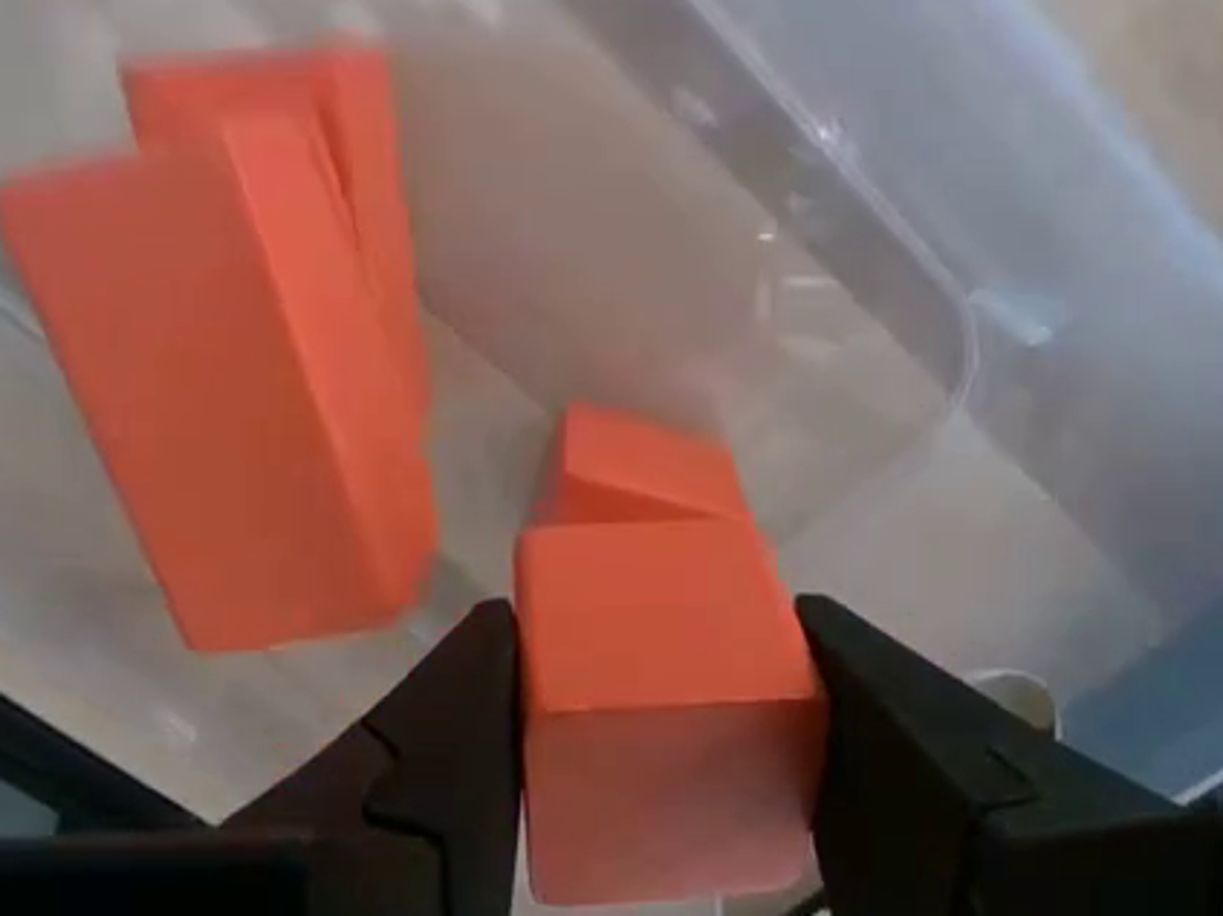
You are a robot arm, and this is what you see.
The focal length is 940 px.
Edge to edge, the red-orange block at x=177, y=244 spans 3.5 centimetres.
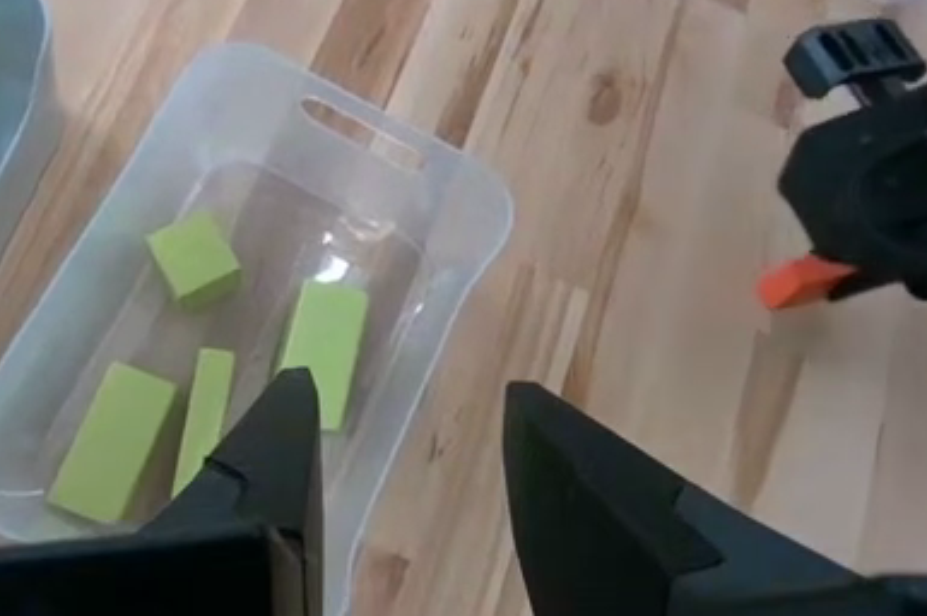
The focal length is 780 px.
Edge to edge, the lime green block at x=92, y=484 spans 2.9 centimetres.
